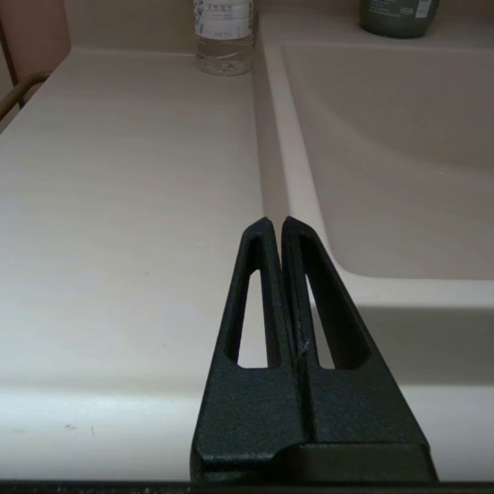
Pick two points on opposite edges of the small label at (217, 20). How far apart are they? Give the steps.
Physical size ≈ 6.0 cm
Opposite edges: (195, 20), (252, 20)
Apparent size = 252 - 195 = 57 px
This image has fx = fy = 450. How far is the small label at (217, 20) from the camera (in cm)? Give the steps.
Distance from the camera = focal length × physical size / apparent size = 450 × 6.0 / 57 = 47.4 cm
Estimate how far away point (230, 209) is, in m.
0.324
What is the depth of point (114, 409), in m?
0.204
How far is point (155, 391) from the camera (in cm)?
21.3
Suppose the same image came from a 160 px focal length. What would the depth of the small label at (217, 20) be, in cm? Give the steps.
Distance from the camera = focal length × physical size / apparent size = 160 × 6.0 / 57 = 16.8 cm
